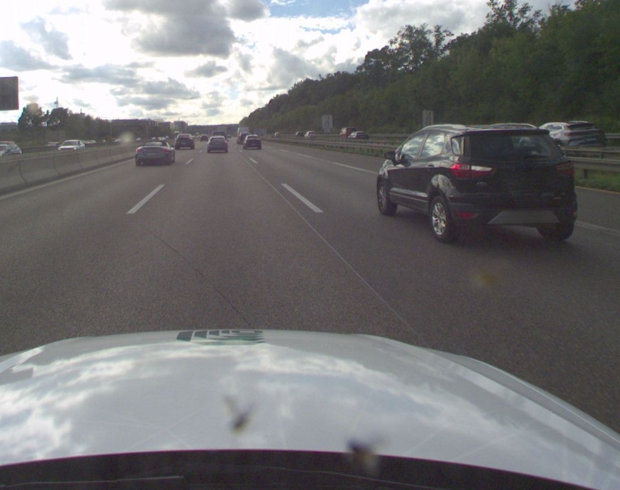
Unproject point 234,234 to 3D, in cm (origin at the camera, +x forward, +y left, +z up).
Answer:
(817, 120, 16)

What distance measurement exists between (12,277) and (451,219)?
18.4 ft

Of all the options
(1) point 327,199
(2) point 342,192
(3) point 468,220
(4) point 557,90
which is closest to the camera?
(3) point 468,220

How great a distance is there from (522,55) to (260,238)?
45.9m

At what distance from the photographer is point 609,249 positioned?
7.10 metres

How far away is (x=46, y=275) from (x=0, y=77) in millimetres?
54172

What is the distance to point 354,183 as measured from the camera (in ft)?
53.0

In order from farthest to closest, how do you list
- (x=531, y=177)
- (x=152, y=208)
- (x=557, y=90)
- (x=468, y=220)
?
(x=557, y=90) → (x=152, y=208) → (x=468, y=220) → (x=531, y=177)

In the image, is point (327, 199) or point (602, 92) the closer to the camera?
point (327, 199)

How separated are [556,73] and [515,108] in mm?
4096

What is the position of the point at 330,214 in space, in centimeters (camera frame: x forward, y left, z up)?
(1025, -31, 59)

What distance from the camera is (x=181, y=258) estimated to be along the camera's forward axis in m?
6.58

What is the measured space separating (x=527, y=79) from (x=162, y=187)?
1631 inches

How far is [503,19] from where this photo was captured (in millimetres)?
70529

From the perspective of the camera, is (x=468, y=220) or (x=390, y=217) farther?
(x=390, y=217)

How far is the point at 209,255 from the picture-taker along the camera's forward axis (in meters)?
6.75

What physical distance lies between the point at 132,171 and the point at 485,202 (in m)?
17.8

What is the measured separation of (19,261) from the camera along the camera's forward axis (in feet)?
20.0

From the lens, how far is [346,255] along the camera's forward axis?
6.95 metres

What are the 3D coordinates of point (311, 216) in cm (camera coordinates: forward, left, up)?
(997, 4, 54)

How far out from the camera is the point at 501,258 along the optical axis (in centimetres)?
696

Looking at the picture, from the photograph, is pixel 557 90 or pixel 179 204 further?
pixel 557 90

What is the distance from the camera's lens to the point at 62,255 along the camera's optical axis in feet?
21.4
